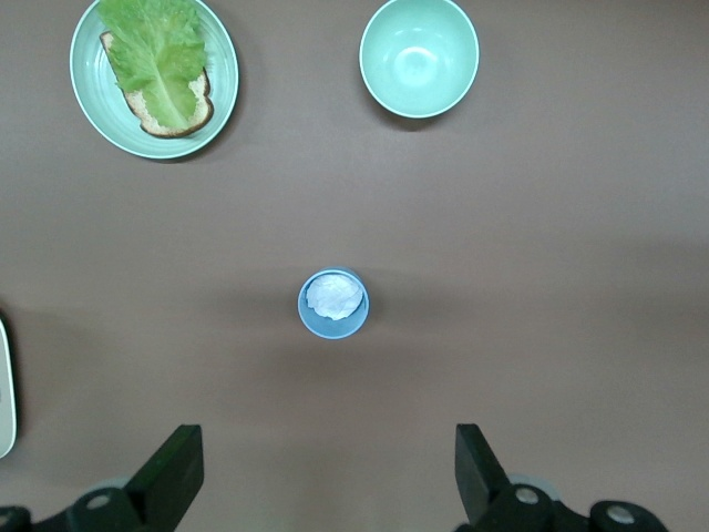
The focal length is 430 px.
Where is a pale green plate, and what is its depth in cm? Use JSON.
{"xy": [102, 100], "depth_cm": 52.2}
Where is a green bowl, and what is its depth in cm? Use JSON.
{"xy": [419, 52], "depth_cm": 51.9}
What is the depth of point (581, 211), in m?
0.562
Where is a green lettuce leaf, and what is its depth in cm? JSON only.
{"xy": [156, 54], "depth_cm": 49.2}
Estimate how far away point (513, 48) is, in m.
0.527
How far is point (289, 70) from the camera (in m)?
0.530
